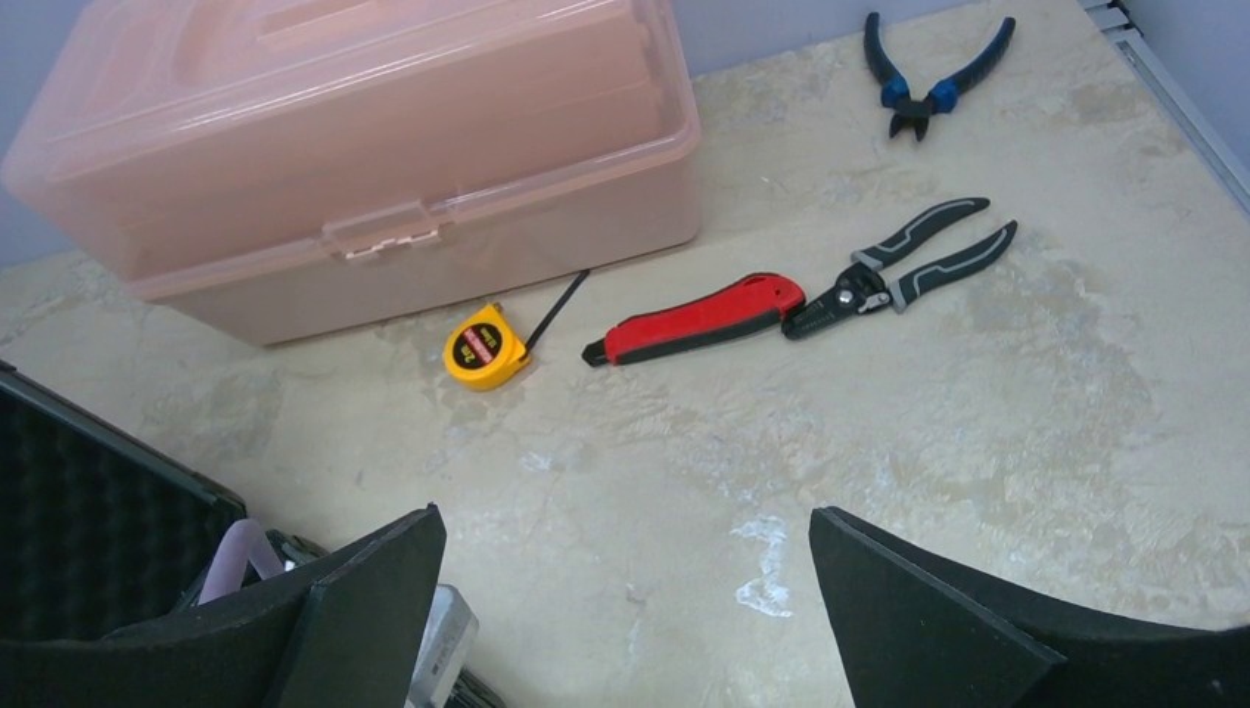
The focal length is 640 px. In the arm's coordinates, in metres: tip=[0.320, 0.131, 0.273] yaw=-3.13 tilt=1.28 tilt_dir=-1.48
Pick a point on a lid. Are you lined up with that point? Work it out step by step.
Lid: at (245, 124)
Going straight down, the gripper lands at: (746, 651)
Offset right in the picture ≈ -0.236 m
Offset up in the picture ≈ 0.260 m
Picture right, in the arm's axes = (cos(yaw), sin(yaw)) = (cos(-3.13), sin(-3.13)) = (-1.000, -0.012)
Picture up, in the arm's axes = (-sin(yaw), cos(yaw)) = (0.012, -1.000)
Move = offset right · picture right + offset up · picture up = -0.236 · (-1.000, -0.012) + 0.260 · (0.012, -1.000) = (0.239, -0.257) m
Target = tip + move = (0.320, 0.131) + (0.239, -0.257) = (0.559, -0.126) m
Distance to move = √(0.239² + (-0.257)²) = 0.351 m
Lined up (within 0.02 m)? 0.351 ≥ 0.02, so no
